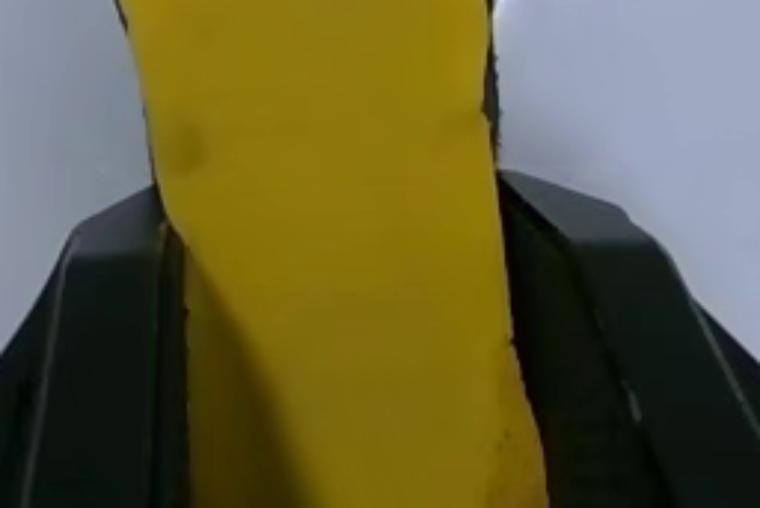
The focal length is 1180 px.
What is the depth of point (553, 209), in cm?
8.8
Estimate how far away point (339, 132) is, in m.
0.087
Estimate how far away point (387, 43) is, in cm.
8.8
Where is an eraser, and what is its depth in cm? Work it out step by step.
Location: (331, 176)
Edges: (163, 207), (497, 179)
Span in pixels = √((497 - 163)² + (207 - 179)²) = 335 px
Real span ≈ 2.5 cm
Depth = focal length × real span / span in pixels = 1180 × 2.5 / 335 = 8.8 cm
